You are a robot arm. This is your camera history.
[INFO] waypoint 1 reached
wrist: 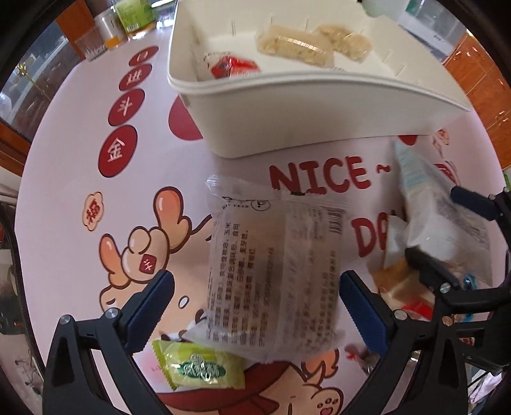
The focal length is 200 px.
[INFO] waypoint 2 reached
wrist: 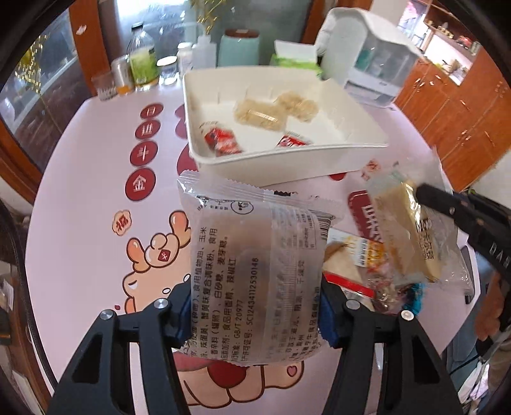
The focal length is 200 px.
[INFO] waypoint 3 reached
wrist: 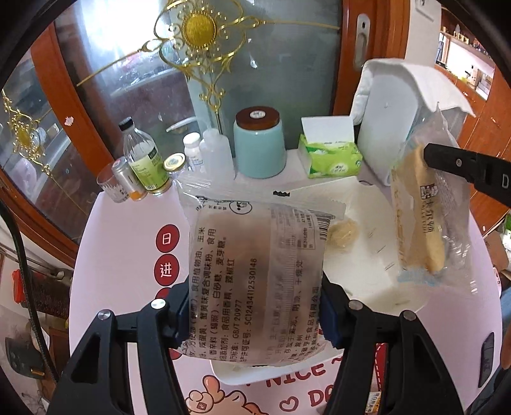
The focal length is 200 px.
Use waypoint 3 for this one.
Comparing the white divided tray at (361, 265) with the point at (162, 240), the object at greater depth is the point at (162, 240).
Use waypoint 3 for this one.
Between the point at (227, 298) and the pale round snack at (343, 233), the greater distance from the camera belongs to the pale round snack at (343, 233).
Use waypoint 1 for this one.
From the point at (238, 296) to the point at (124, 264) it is 11.1 cm.
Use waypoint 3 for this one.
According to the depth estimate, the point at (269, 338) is 7.8 cm from the camera.
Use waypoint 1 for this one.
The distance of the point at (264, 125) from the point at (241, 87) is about 4.2 cm.
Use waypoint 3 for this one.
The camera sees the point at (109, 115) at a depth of 31.6 cm.
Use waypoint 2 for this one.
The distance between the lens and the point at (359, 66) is 35.1 cm.
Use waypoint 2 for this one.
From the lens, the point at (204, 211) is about 9.0 cm away.
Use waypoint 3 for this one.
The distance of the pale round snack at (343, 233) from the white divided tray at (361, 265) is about 7.0 cm.
